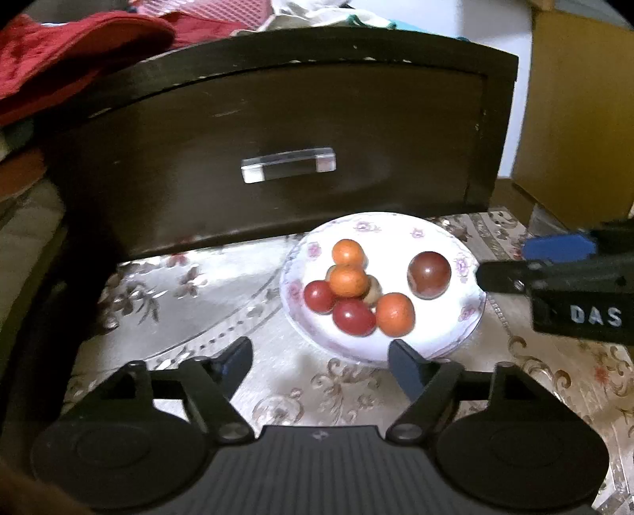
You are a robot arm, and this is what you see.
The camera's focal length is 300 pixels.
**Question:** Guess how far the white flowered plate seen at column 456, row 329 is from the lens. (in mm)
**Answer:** Roughly 212 millimetres

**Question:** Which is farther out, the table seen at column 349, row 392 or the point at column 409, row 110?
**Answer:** The point at column 409, row 110

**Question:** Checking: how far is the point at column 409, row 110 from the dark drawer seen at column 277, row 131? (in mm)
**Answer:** Roughly 135 millimetres

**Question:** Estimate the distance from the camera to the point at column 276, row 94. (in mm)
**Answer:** Roughly 228 millimetres

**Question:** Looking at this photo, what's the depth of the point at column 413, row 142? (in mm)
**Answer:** Roughly 281 millimetres

